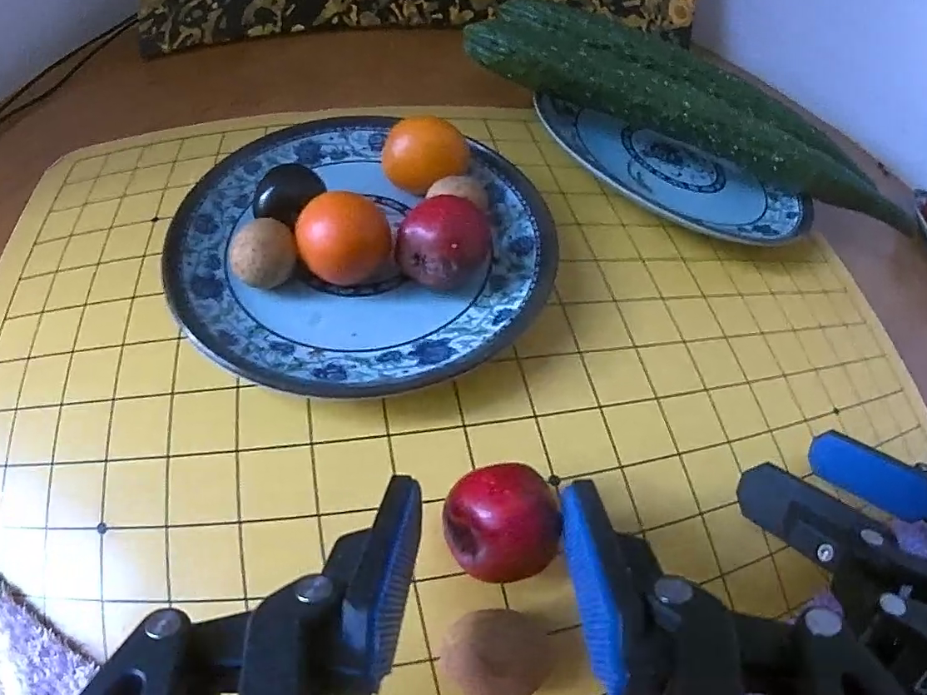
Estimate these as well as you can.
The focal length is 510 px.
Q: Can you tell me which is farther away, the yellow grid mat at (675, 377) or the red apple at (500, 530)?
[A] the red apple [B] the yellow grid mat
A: B
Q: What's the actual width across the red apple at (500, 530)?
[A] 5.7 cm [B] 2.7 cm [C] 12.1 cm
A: B
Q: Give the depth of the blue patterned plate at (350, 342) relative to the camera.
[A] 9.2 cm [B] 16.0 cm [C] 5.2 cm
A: B
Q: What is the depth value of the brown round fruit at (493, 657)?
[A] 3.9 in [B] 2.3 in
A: A
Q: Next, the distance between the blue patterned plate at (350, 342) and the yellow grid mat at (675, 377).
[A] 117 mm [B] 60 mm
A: A
